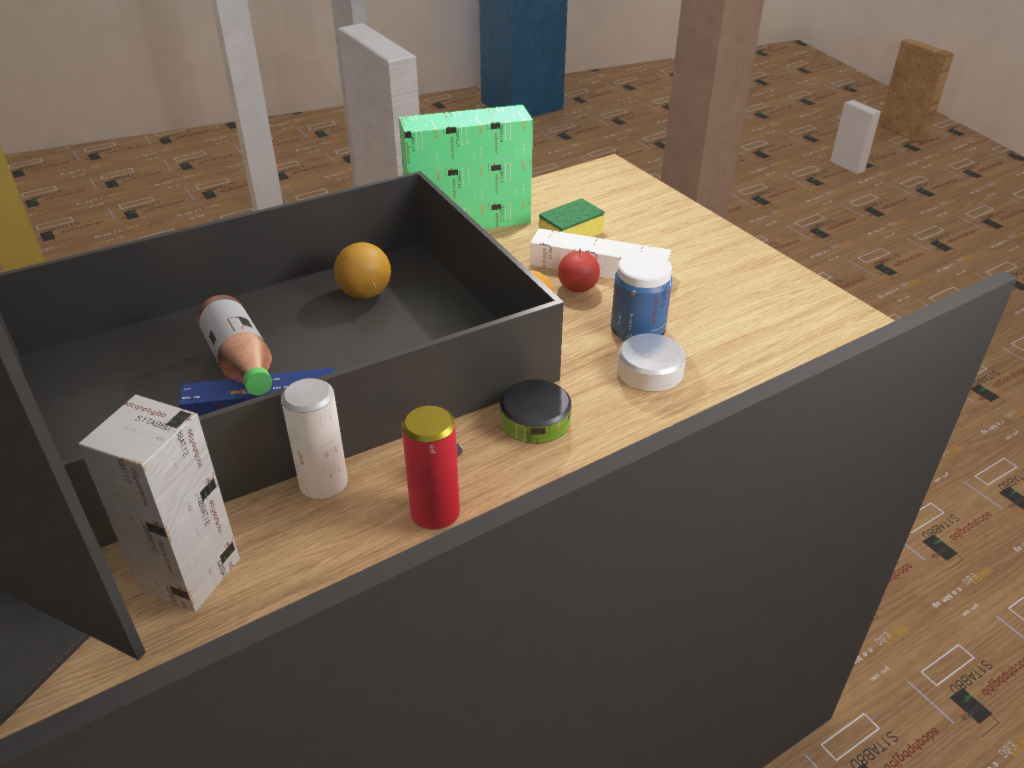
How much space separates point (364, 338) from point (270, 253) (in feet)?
0.68

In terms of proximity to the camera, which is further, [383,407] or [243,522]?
[383,407]

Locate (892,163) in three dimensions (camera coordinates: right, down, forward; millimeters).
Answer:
(1522, -882, 3572)

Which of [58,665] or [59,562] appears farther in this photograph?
[58,665]

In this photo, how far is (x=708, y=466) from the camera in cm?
91.5

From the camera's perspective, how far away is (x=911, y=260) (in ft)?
9.84

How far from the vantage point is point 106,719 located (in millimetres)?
636

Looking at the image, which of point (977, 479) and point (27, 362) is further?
point (977, 479)

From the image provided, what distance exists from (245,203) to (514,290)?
95.49 inches

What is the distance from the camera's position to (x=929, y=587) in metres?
1.95

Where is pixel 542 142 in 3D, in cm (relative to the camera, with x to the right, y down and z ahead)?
(12.7, -100.6, 372.1)

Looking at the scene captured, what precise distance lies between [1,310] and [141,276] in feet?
0.56

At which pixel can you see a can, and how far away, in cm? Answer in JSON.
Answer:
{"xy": [650, 362], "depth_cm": 111.1}

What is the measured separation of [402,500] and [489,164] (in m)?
0.61

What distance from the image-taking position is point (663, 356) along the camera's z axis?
44.12 inches

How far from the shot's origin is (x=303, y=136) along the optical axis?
3764 millimetres

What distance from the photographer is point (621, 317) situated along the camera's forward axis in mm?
1180

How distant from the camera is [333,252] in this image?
132.7 centimetres
